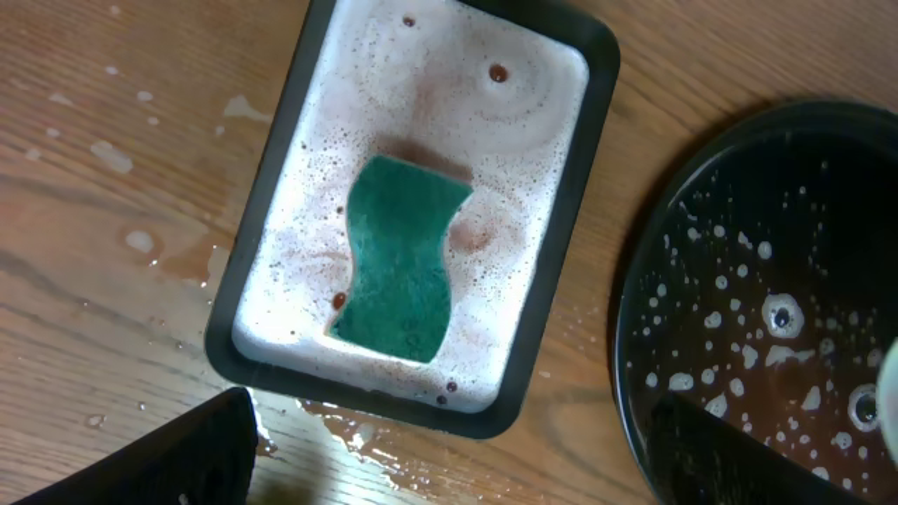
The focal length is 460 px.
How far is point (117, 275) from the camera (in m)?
0.27
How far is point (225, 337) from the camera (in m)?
0.27
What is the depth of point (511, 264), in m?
0.31
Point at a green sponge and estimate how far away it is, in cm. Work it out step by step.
Location: (407, 201)
Endpoints: (382, 352), (415, 165)
Span in the image = √((415 − 382)² + (352 − 165)²) = 190 px
Real span ≈ 11.4 cm
Distance from the camera = focal length × real span / span in the image = 460 × 11.4 / 190 = 27.6 cm
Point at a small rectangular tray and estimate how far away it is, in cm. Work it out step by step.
Location: (272, 352)
Endpoints: (264, 154), (567, 242)
Span in the image = √((567 − 264)² + (242 − 154)²) = 316 px
Real span ≈ 19.5 cm
Distance from the camera = focal length × real span / span in the image = 460 × 19.5 / 316 = 28.4 cm
